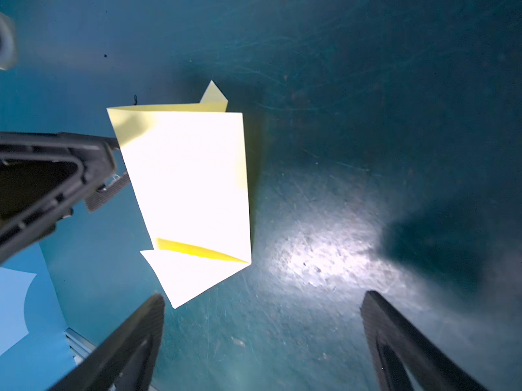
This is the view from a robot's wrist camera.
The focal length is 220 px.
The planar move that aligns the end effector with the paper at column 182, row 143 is 1.7 inches to the left and 1.8 inches up.
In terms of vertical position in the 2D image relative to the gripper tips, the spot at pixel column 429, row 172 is further up.
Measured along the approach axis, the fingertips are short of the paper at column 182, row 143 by 2.7 inches.
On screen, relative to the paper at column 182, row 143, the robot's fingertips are lower.
